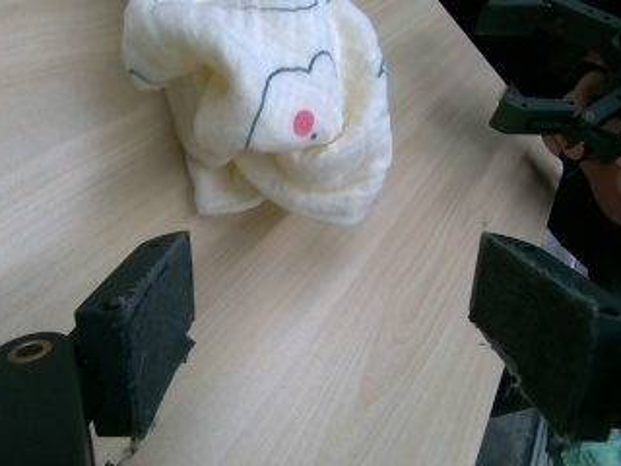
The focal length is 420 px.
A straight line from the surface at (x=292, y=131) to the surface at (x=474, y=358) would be 18.2 cm long.
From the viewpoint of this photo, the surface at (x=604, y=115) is 25.1 cm away.
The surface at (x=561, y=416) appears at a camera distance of 7.4 cm.
